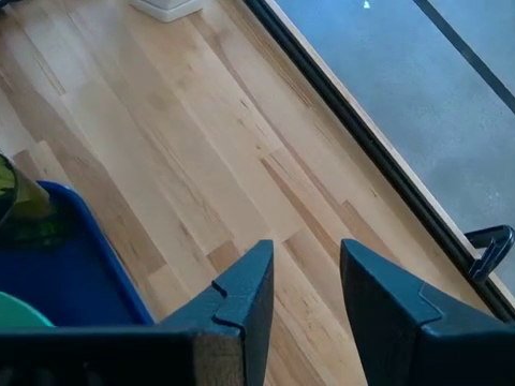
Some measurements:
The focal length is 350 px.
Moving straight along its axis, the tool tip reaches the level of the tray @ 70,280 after 0.26 metres.
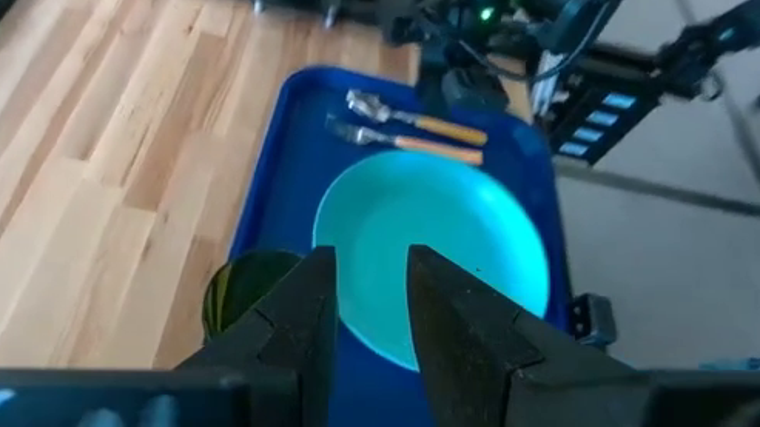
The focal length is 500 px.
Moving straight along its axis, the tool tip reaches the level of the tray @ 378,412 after 0.27 metres.
